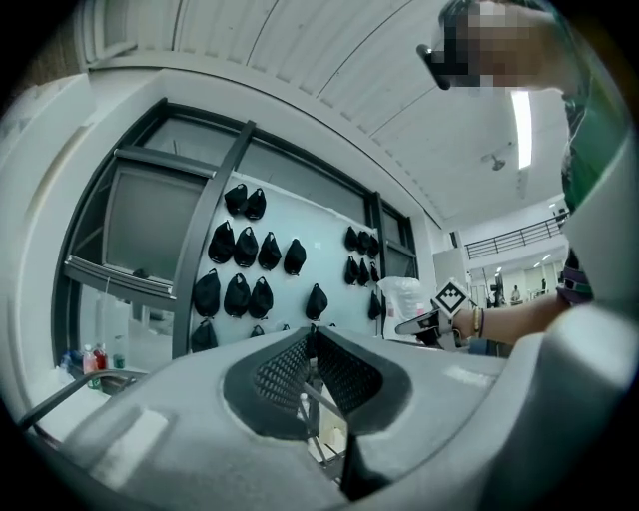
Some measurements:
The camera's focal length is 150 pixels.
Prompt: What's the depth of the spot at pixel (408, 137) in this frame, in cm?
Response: It's about 134.5cm away.

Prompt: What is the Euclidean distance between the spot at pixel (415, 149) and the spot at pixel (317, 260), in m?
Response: Straight line: 1.870m.

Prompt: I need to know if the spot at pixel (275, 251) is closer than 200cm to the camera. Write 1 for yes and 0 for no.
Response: 1

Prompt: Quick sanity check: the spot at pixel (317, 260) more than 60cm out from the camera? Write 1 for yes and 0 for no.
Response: 1

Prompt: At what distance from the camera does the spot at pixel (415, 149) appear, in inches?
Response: Maybe 58.1in.

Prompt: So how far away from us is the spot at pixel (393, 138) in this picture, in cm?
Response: 140.3cm, roughly.

